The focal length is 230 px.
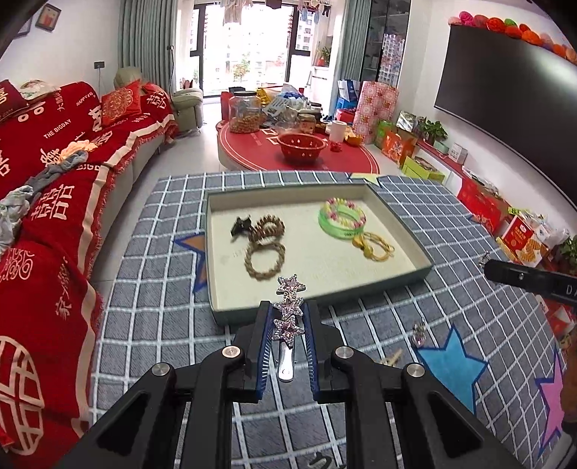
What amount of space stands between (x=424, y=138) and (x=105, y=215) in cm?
278.6

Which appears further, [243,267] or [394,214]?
[394,214]

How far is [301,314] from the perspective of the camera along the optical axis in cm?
12.2

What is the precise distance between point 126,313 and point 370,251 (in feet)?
1.082

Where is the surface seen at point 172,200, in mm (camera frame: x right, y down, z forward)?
(-213, -65, 387)

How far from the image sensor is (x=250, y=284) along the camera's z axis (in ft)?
0.869

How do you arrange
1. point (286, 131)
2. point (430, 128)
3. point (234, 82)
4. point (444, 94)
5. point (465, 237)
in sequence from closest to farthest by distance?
1. point (465, 237)
2. point (286, 131)
3. point (444, 94)
4. point (430, 128)
5. point (234, 82)

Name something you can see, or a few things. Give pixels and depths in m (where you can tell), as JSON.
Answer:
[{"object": "beige hair clip", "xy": [393, 358], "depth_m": 0.206}, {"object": "dark clip", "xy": [240, 224], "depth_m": 0.316}, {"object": "star hair clip", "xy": [289, 311], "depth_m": 0.124}, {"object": "tray", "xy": [406, 232], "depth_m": 0.330}, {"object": "green bangle", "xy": [341, 219]}, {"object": "grey checked rug", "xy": [151, 314], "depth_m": 0.221}]

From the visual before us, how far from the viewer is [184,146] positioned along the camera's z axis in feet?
6.652

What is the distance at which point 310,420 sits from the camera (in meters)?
0.157

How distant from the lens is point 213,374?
0.063 m

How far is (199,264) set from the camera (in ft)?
0.927

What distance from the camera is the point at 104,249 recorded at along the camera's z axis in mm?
972

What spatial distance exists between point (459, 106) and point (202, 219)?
2.376m

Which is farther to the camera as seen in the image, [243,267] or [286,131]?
[286,131]

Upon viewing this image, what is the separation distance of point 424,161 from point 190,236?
225.5cm

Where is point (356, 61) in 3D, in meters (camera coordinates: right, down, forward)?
(0.965, -2.525, 2.558)

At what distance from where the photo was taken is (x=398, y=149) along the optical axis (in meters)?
2.055
